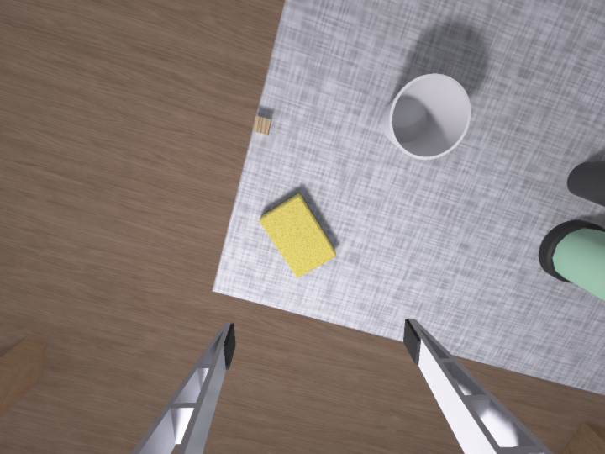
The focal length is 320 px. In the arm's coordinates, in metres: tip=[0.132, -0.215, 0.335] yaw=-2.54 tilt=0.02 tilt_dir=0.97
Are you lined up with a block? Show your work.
Block: pixel (262, 125)
Going straight down, the gripper lands at: (306, 197)
Gap right in the image ≈ -0.055 m
Gap up in the image ≈ 0.095 m
Image right, in the arm's axes = (cos(yaw), sin(yaw)) = (cos(-2.54), sin(-2.54)) = (-0.824, -0.566)
Image up, in the arm's axes = (-sin(yaw), cos(yaw)) = (0.566, -0.824)
Move = gap right * image right + gap up * image up = -0.055 * (-0.824, -0.566) + 0.095 * (0.566, -0.824) = (0.099, -0.047) m
New position = tip + move = (0.132, -0.215) + (0.099, -0.047) = (0.231, -0.262) m
Distance to move = sqrt(0.099^2 + (-0.047)^2) = 0.110 m
Lined up (within 0.02 m)? 0.110 >= 0.02, so no
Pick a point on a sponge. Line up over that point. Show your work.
Sponge: pixel (297, 234)
Going straight down, the gripper lands at: (306, 197)
Gap right in the image ≈ -0.012 m
Gap up in the image ≈ -0.046 m
Image right, in the arm's axes = (cos(yaw), sin(yaw)) = (cos(-2.54), sin(-2.54)) = (-0.824, -0.566)
Image up, in the arm's axes = (-sin(yaw), cos(yaw)) = (0.566, -0.824)
Move = gap right * image right + gap up * image up = -0.012 * (-0.824, -0.566) + (-0.046) * (0.566, -0.824) = (-0.016, 0.045) m
New position = tip + move = (0.132, -0.215) + (-0.016, 0.045) = (0.116, -0.170) m
Distance to move = sqrt((-0.016)^2 + 0.045^2) = 0.048 m
Lined up already (within 0.02 m)? 0.048 >= 0.02, so no
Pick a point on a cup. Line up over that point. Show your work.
Cup: pixel (428, 117)
Going straight down, the gripper lands at: (306, 197)
Gap right in the image ≈ 0.156 m
Gap up in the image ≈ 0.104 m
Image right, in the arm's axes = (cos(yaw), sin(yaw)) = (cos(-2.54), sin(-2.54)) = (-0.824, -0.566)
Image up, in the arm's axes = (-sin(yaw), cos(yaw)) = (0.566, -0.824)
Move = gap right * image right + gap up * image up = 0.156 * (-0.824, -0.566) + 0.104 * (0.566, -0.824) = (-0.070, -0.174) m
New position = tip + move = (0.132, -0.215) + (-0.070, -0.174) = (0.062, -0.389) m
Distance to move = sqrt((-0.070)^2 + (-0.174)^2) = 0.188 m
Lined up already (within 0.02 m)? 0.188 >= 0.02, so no
